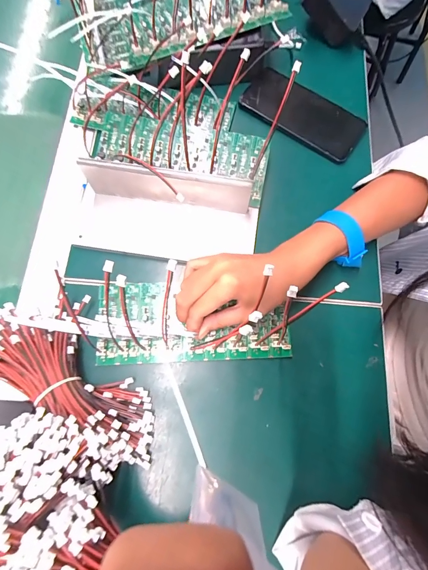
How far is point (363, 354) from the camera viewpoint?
1.021ft

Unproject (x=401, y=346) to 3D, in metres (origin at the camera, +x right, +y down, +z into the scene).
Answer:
(0.233, 0.076, 0.371)

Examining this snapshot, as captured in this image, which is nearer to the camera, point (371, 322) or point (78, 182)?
point (371, 322)

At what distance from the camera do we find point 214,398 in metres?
0.298

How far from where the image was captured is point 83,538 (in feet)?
0.657

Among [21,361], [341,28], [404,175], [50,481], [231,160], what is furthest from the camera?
[341,28]

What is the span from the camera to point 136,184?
31.4 centimetres

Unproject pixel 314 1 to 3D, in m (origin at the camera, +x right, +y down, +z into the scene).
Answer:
(0.126, -0.357, 0.375)

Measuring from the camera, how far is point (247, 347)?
307mm

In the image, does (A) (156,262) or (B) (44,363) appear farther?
(A) (156,262)

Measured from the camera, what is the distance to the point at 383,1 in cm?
72.1

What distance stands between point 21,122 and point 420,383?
579mm

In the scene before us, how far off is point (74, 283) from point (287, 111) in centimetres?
32.5

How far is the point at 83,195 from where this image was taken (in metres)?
0.349

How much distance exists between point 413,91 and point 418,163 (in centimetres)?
135.2

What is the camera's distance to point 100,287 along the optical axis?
1.060 feet

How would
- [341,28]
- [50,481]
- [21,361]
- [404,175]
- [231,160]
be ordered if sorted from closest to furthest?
[50,481], [21,361], [404,175], [231,160], [341,28]

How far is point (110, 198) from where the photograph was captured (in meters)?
0.345

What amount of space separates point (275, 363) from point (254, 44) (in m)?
0.371

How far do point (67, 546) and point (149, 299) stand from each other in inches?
7.87

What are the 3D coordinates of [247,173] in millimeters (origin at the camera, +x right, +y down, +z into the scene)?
(38, -128, 342)

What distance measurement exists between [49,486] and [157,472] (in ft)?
0.319
